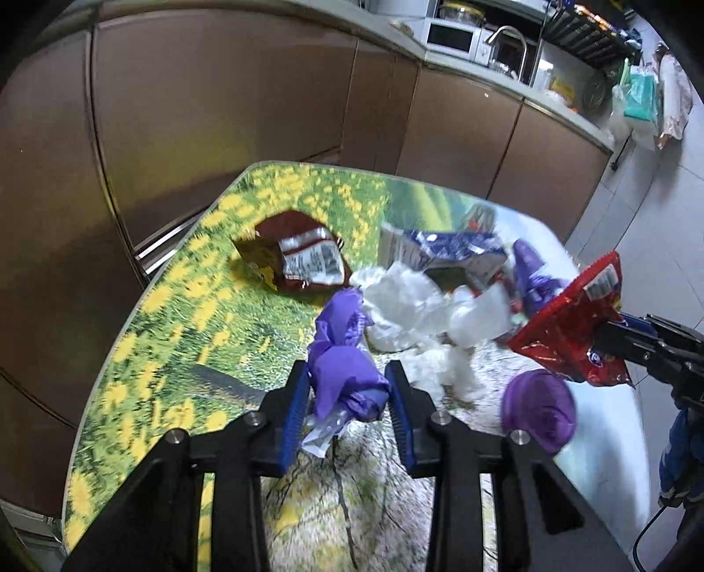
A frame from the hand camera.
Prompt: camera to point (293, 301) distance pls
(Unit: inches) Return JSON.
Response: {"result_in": 9}

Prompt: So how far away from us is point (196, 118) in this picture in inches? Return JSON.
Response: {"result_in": 10}

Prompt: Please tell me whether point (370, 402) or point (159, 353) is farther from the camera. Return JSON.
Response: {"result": "point (159, 353)"}

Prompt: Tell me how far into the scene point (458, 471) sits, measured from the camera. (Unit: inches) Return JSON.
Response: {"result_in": 2}

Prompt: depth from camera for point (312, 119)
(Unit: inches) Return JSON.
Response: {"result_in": 19}

